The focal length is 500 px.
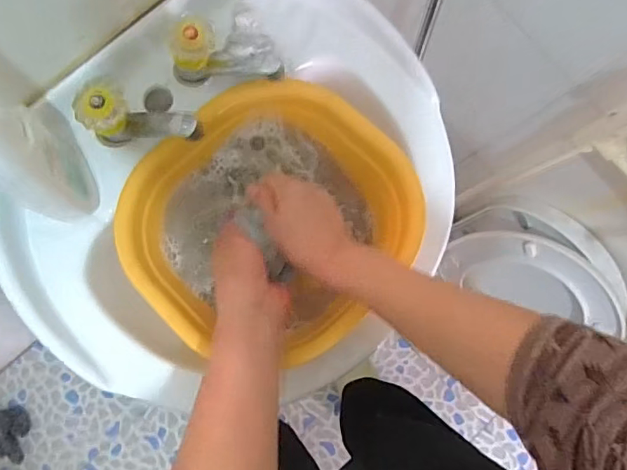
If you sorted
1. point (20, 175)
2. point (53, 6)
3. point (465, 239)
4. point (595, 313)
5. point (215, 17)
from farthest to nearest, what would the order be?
point (465, 239) → point (595, 313) → point (215, 17) → point (53, 6) → point (20, 175)

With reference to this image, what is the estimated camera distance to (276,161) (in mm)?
548

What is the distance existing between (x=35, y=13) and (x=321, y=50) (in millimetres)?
277

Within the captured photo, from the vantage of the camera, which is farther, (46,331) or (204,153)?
(204,153)

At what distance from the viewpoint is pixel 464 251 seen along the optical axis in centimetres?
106.6

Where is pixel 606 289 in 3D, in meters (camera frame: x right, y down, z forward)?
(0.472, 0.088, 0.845)

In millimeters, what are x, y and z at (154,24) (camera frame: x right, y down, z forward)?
(-163, -215, 499)

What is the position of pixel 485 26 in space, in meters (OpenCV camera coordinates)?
(0.271, -0.331, 0.814)

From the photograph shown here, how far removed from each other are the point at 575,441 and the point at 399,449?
85.8 centimetres

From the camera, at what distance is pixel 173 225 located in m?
0.54

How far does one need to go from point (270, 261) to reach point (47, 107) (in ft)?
0.88

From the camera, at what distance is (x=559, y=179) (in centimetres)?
100.0

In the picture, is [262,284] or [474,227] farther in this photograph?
[474,227]

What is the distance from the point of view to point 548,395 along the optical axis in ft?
1.01

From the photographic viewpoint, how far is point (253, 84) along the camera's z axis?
506 millimetres

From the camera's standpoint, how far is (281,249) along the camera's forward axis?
42.6 centimetres

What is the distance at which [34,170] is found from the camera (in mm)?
373

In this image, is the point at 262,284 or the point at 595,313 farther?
the point at 595,313

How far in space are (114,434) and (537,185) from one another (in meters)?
1.07

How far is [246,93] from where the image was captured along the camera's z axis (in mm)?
507

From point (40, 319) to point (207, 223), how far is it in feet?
0.64

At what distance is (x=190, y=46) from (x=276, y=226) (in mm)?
194

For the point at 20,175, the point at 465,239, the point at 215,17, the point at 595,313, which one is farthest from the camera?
the point at 465,239
